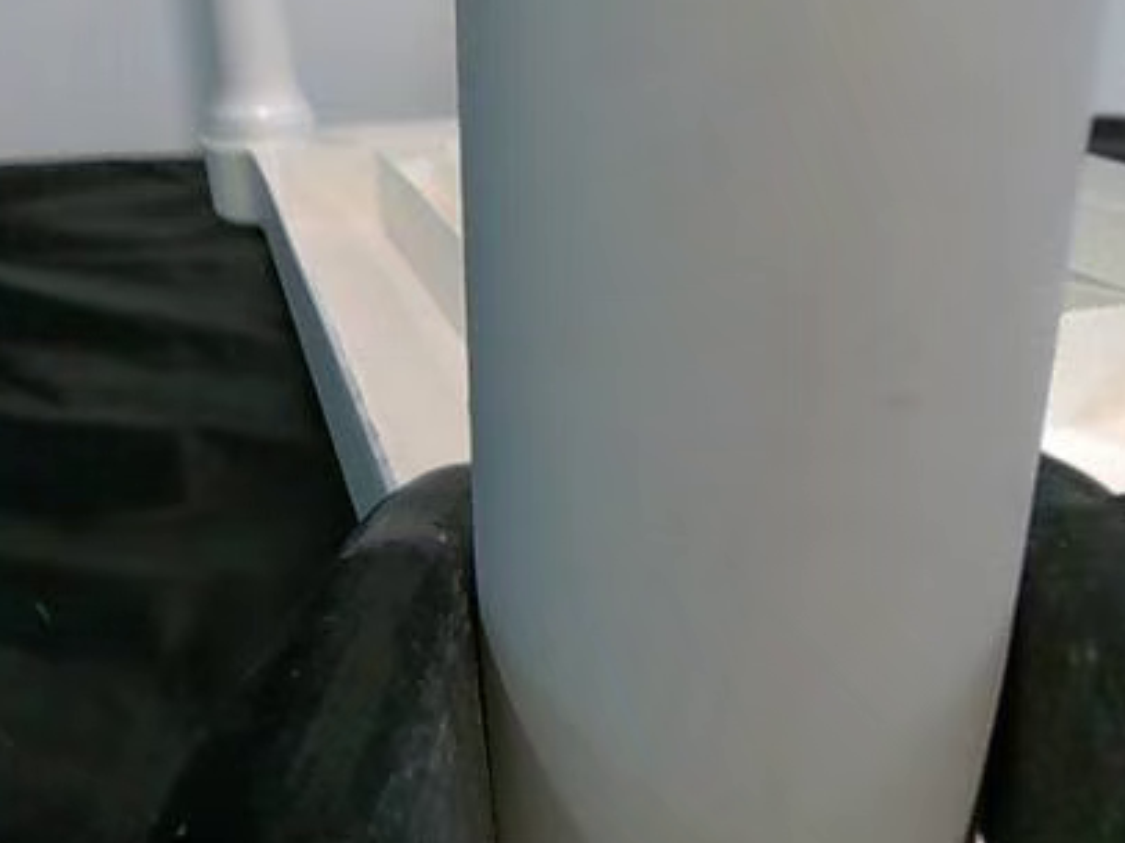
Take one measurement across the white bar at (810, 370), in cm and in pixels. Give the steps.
Physical size ≈ 3.5 cm
Edges: (474, 370), (1048, 370)
Size in pixels = 1048 - 474 = 574 px
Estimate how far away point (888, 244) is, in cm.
6.0
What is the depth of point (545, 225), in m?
0.065
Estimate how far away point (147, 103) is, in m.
0.627
